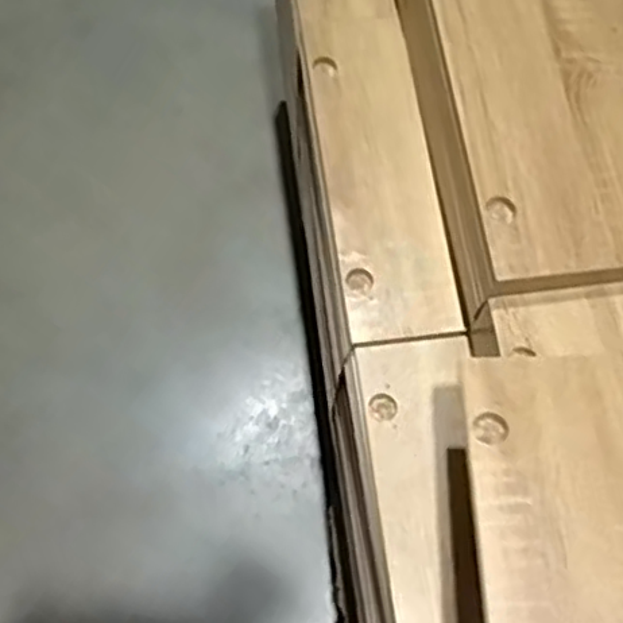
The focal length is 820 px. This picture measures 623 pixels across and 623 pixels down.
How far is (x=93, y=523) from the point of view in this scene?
1280mm

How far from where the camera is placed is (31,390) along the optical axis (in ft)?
4.49

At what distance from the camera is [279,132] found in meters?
1.47

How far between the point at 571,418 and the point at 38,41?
53.77 inches

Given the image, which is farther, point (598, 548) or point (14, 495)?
point (14, 495)

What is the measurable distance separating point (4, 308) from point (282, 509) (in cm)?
57.5

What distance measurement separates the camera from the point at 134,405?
53.84 inches

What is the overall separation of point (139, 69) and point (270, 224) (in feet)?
1.34

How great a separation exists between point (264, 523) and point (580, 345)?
0.73 metres

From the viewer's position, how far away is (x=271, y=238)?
1.43 meters

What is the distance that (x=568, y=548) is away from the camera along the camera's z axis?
53.4 centimetres

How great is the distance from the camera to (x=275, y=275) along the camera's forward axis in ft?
4.64

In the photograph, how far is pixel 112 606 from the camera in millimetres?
1196

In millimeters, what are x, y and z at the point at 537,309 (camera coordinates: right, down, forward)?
(185, -2, 663)

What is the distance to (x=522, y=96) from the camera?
700 millimetres

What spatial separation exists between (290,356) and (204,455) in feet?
0.69

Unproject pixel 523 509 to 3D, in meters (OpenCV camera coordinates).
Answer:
(0.145, 0.135, 0.550)

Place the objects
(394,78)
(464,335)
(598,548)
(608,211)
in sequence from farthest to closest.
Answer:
(394,78) > (464,335) > (608,211) > (598,548)

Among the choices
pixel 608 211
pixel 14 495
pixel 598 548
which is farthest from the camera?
pixel 14 495

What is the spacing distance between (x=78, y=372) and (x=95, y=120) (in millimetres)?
472

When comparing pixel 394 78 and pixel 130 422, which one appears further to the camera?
pixel 130 422

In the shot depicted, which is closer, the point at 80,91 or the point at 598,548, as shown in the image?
the point at 598,548

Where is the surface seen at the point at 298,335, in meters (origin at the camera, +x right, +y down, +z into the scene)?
(-0.020, 0.040, 1.374)
